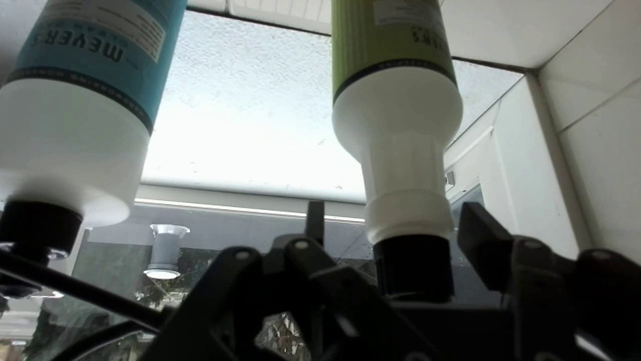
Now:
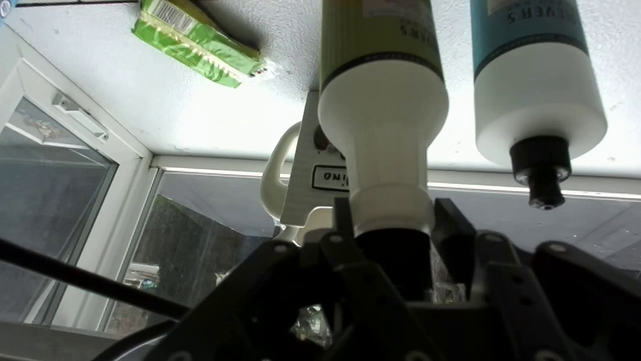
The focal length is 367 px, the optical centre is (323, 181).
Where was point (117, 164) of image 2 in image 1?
out of view
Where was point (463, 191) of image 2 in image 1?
[214, 212]
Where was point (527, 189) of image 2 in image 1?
[272, 212]
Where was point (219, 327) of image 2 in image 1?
on the gripper
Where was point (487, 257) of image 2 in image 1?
on the gripper
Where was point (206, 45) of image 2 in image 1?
out of view
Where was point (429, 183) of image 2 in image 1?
[174, 202]
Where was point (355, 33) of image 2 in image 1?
moved
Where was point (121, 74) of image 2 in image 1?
out of view
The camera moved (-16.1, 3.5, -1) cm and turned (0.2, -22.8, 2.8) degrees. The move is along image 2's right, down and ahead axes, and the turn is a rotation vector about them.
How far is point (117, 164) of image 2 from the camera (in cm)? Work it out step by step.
In image 1: out of view, so can't triangulate
Depth by eye ≈ 62.8 cm
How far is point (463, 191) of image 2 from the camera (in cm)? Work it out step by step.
In image 1: (214, 212)
Lens distortion: small
With the camera's turn undone = (214, 212) rotated by (-0.2, 22.8, -2.8) degrees = (365, 214)
Parallax in x = 365 − 463 = -98 px
Pixels from centre = 365 − 323 = 42 px
Depth = (focal length × move right − pixels from centre × move ahead) / parallax = (367 × (-16.1) − 42 × (-1)) / (-98) = (-5908.7 − (-42)) / (-98) = -5866.7 / (-98) = 59.9 cm
